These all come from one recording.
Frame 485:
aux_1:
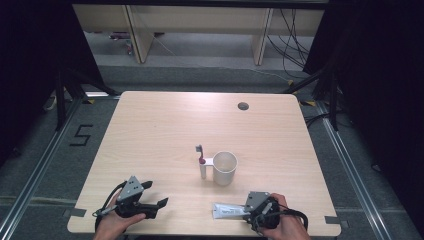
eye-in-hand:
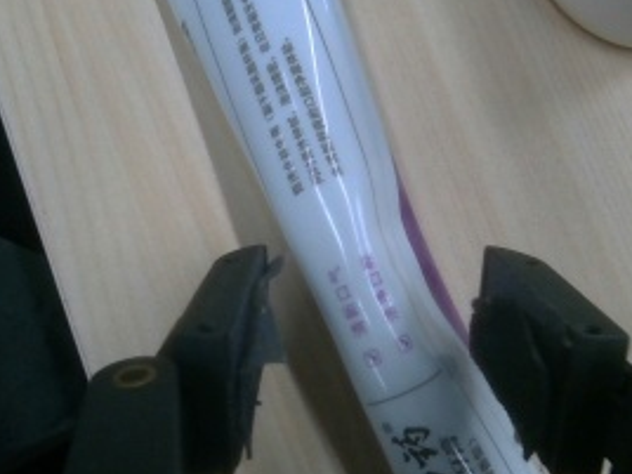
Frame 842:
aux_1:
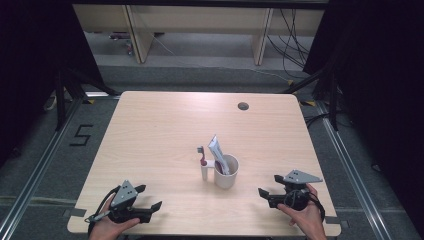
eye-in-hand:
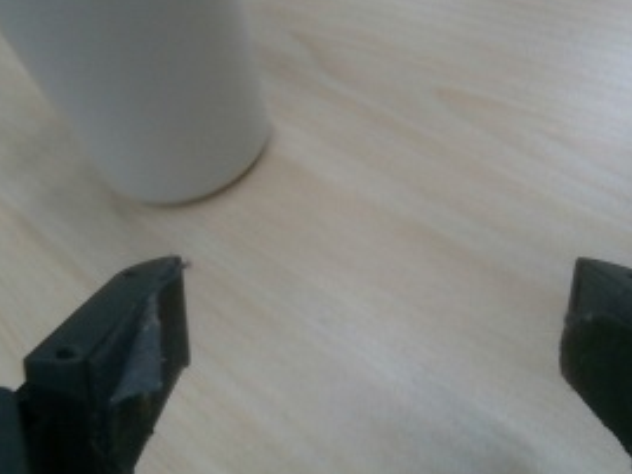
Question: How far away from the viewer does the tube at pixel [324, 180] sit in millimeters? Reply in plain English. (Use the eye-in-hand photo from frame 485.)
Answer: Approximately 99 millimeters.

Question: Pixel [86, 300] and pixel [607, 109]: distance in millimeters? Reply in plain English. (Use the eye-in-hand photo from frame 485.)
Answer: My estimate is 152 millimeters.

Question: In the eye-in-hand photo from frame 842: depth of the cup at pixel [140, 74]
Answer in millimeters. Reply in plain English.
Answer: I'd say 159 millimeters.

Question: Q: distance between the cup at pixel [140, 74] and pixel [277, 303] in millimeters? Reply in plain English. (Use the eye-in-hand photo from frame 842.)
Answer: Roughly 83 millimeters.

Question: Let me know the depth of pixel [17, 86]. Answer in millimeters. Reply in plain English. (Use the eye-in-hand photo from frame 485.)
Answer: The camera is 124 millimeters from pixel [17, 86].

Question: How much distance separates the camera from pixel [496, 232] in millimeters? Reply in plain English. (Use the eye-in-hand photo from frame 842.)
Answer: Close to 174 millimeters.

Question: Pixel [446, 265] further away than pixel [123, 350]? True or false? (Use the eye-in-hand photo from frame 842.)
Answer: true

